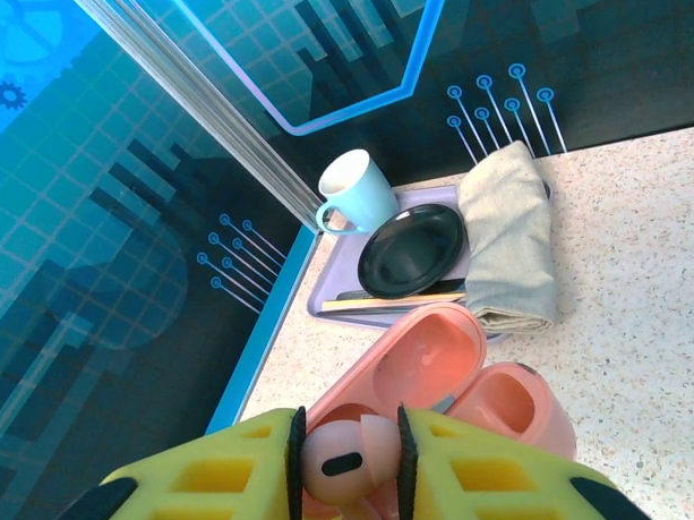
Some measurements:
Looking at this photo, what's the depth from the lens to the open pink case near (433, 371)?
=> 105 mm.
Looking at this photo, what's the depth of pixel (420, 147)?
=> 623 mm.
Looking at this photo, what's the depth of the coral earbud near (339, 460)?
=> 82 mm.
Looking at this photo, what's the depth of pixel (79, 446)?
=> 518 mm.
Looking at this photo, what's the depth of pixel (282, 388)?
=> 588 mm.
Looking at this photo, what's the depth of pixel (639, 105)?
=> 467 mm.
